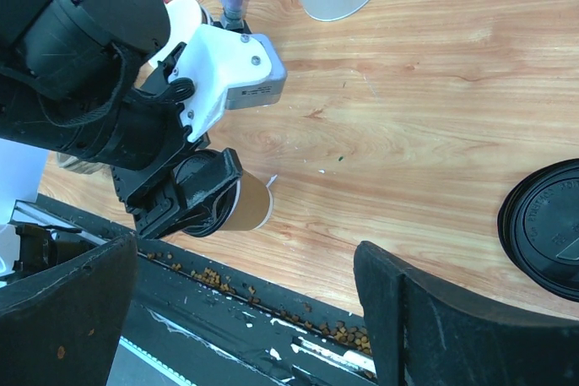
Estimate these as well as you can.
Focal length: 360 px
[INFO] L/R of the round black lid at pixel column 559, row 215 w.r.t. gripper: right
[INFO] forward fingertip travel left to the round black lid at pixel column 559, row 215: 65 mm
